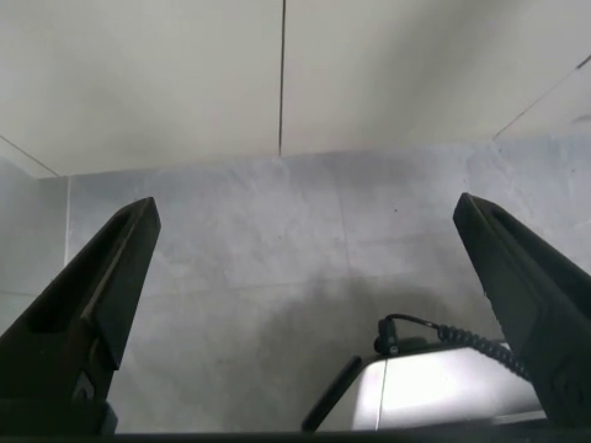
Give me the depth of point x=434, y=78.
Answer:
53.2 centimeters
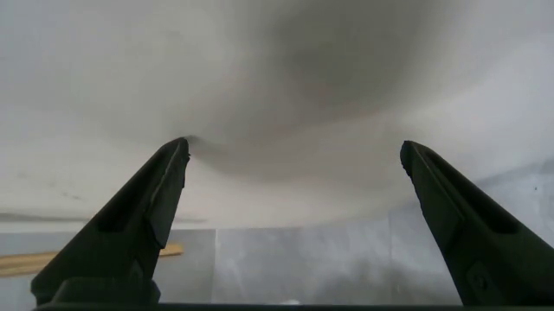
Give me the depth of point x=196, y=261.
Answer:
83.7 centimeters
